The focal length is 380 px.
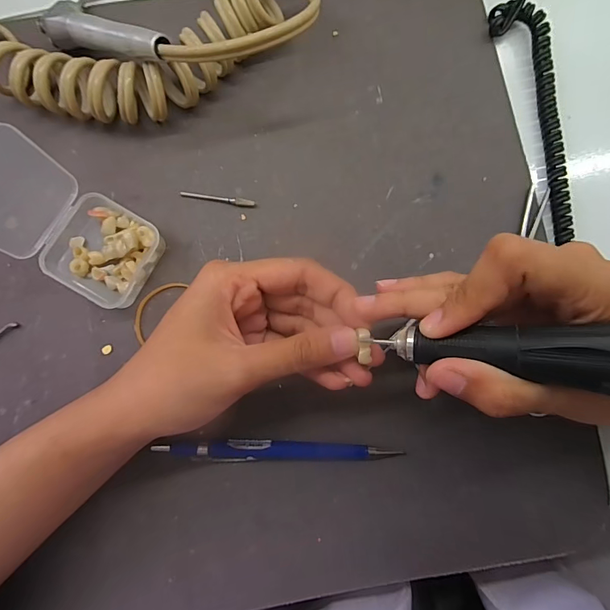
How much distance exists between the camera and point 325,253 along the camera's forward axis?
238 mm

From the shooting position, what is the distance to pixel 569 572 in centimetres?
39.0

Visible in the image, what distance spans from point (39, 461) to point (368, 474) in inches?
6.46

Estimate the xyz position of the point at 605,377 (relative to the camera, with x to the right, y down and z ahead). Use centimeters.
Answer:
(10.5, 2.5, 13.4)

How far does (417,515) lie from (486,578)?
0.113 metres

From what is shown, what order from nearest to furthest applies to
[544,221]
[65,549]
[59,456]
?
1. [59,456]
2. [65,549]
3. [544,221]

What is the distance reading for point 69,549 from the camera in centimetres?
20.7

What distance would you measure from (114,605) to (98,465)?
90 millimetres

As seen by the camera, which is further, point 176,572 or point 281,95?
point 281,95

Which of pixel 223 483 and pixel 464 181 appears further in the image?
pixel 464 181

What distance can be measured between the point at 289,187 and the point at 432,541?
224mm

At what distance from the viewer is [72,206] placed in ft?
0.737

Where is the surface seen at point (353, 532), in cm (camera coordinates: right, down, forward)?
(2.7, 12.7, 21.4)

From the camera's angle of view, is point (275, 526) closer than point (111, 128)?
Yes

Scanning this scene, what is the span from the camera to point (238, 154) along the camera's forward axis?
25.0 centimetres

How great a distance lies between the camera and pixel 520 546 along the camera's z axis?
0.211 metres

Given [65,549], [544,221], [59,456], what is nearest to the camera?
[59,456]

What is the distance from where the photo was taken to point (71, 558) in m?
0.207

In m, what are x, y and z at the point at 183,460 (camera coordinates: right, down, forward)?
(-0.069, 0.088, 0.218)

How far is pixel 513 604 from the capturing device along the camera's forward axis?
0.244 metres

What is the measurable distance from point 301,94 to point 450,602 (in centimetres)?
36.3

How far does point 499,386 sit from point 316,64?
231mm

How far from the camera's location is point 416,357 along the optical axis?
0.160m
